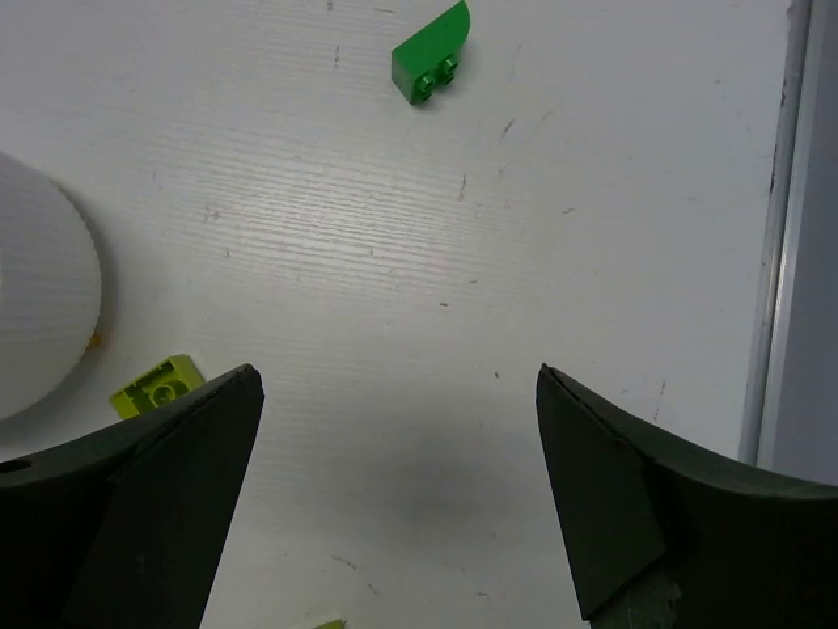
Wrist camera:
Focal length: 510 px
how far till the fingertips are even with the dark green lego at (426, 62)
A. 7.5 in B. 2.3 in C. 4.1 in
A. 7.5 in
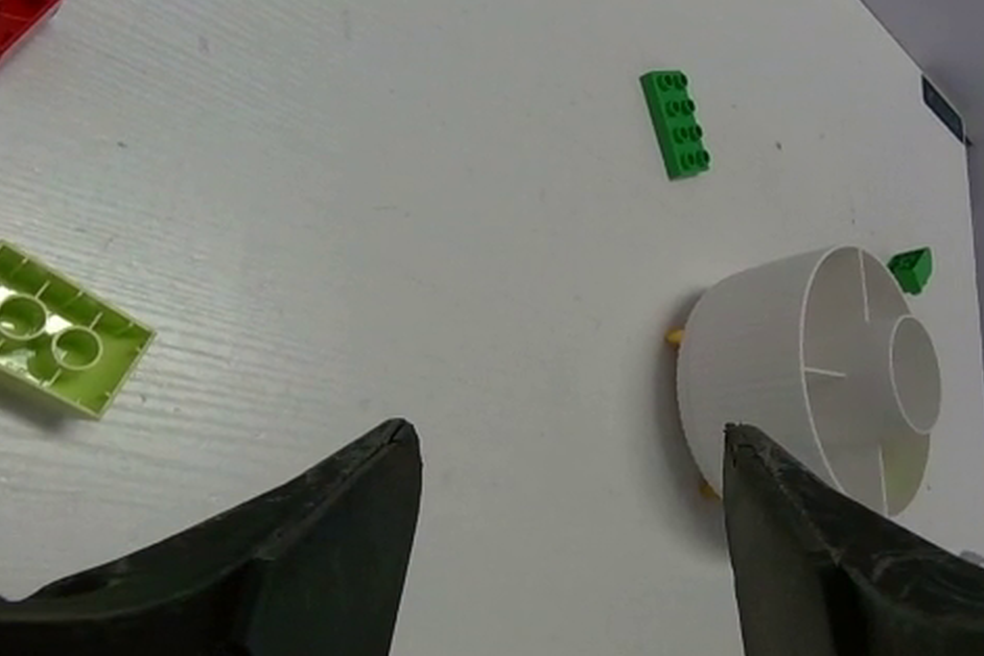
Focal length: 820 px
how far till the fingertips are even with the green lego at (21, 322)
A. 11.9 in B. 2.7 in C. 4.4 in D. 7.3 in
B. 2.7 in
